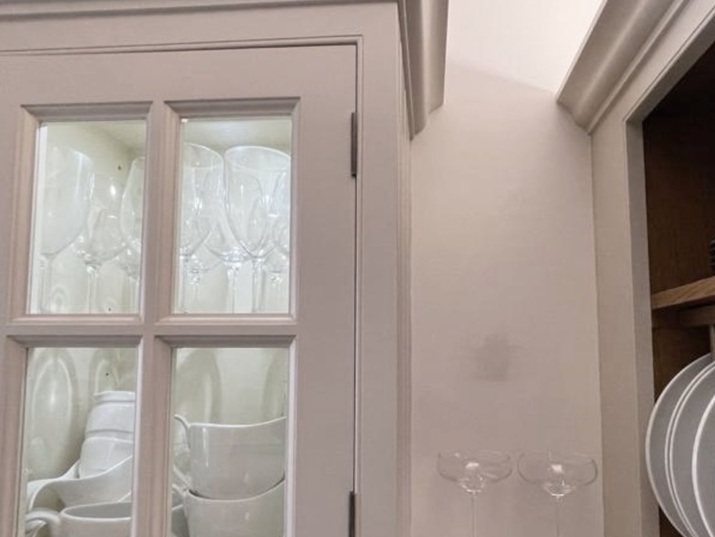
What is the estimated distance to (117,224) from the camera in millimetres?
719

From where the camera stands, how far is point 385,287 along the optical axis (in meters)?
0.61

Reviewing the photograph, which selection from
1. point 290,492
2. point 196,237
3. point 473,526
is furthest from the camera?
point 473,526

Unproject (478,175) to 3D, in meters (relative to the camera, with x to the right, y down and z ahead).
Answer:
(0.22, -0.16, 1.02)

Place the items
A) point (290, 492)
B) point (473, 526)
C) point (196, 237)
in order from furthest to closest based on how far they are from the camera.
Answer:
point (473, 526) → point (196, 237) → point (290, 492)

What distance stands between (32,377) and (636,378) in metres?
0.78

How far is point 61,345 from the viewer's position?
679 mm

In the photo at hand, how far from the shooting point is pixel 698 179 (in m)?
0.81

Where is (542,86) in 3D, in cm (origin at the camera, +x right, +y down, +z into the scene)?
(34, -33, 104)

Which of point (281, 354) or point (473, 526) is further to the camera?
point (473, 526)

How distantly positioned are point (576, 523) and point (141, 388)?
2.37 feet

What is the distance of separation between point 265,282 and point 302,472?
22 cm

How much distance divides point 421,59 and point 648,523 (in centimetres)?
72

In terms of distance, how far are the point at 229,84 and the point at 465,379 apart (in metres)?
0.59

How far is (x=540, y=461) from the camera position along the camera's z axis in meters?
0.87

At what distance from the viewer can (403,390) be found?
75cm

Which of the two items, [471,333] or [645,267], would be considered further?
[471,333]

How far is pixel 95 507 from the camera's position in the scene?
66cm

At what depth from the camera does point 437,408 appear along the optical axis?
953 millimetres

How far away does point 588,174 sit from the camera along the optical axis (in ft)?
3.27

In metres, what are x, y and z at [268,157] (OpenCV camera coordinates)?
(-0.10, -0.13, 0.71)

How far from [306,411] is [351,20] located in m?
0.45
